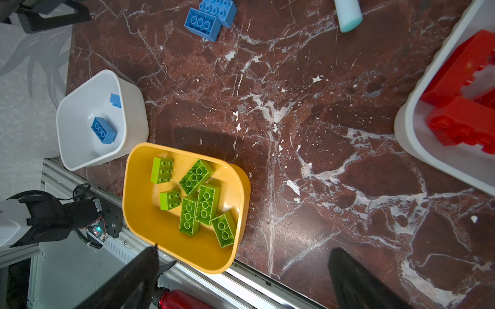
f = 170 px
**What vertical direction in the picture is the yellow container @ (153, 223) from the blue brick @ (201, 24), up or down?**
down

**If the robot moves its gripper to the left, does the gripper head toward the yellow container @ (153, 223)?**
yes

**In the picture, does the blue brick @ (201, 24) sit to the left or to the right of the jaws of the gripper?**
left

